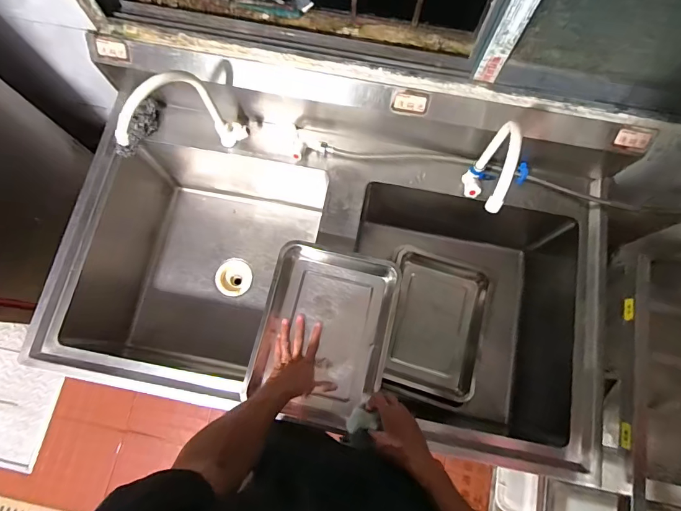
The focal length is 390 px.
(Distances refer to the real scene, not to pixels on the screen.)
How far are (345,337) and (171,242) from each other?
25.52 inches

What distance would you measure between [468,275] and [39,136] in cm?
134.9

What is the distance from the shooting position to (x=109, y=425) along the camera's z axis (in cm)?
145.4

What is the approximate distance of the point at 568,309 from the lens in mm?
905

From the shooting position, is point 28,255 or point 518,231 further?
point 28,255

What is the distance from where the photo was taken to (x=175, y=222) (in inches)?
46.12

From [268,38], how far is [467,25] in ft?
1.398

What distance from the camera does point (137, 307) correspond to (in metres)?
1.125

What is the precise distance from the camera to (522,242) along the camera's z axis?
1.171m

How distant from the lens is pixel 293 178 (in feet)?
3.921

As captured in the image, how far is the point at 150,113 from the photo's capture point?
923 mm

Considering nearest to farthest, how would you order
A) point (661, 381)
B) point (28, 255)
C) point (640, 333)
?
point (640, 333)
point (661, 381)
point (28, 255)

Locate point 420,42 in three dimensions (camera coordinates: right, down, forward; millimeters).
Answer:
(172, -456, 838)

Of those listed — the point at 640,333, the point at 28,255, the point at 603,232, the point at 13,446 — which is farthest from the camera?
the point at 13,446

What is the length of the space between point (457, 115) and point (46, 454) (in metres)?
1.830

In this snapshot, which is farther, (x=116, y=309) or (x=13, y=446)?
(x=13, y=446)

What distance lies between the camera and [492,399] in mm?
1023

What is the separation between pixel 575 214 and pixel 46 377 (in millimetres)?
1849

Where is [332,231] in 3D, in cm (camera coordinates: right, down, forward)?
(-1.9, -5.4, 88.5)

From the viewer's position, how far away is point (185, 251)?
116.2 centimetres

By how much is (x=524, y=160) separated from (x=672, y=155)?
0.302m

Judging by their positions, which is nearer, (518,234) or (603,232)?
(603,232)

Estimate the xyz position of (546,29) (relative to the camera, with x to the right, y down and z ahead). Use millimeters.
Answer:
(342, -374, 648)
